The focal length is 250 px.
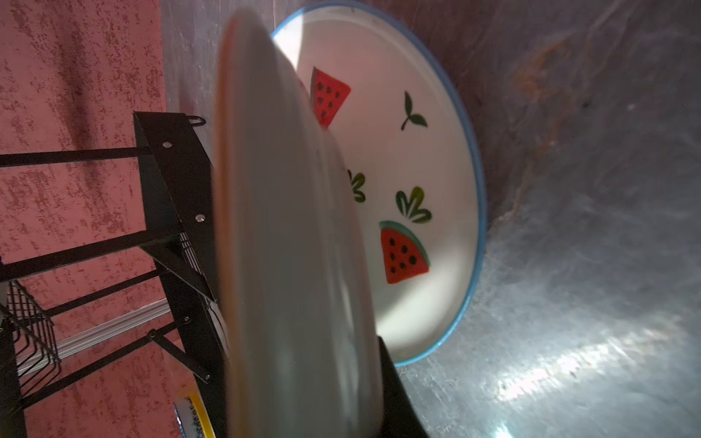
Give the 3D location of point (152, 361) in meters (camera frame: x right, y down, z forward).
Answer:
(-0.602, 0.433, 0.766)

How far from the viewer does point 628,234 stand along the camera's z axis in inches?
3.25

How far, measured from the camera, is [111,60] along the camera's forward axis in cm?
37.0

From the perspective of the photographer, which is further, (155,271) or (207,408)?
(155,271)

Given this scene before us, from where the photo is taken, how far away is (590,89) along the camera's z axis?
8.1 cm

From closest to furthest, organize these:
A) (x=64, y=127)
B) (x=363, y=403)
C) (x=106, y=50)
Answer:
(x=363, y=403) < (x=106, y=50) < (x=64, y=127)

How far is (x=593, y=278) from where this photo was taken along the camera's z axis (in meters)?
0.091

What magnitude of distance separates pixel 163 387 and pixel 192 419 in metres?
0.416

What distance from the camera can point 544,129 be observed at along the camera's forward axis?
9.1 cm

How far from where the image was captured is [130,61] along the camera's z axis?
384mm

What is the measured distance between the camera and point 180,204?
234 mm

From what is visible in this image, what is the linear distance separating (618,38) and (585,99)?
16 millimetres

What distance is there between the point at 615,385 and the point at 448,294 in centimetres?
6.3

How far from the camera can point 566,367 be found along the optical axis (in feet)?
0.339

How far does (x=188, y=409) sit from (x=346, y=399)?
57.6cm

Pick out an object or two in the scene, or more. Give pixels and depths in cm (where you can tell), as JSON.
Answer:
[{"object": "grey table", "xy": [588, 265], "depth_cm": 9.1}, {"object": "black dish rack", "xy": [171, 162], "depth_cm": 25.6}, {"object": "pale green plate", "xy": [288, 235]}, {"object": "blue-rimmed watermelon-print plate", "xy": [417, 158], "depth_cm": 12.0}]

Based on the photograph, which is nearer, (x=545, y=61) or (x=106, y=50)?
(x=545, y=61)

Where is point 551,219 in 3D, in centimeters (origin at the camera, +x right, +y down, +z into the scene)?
(8.0, 0.3, 9.6)
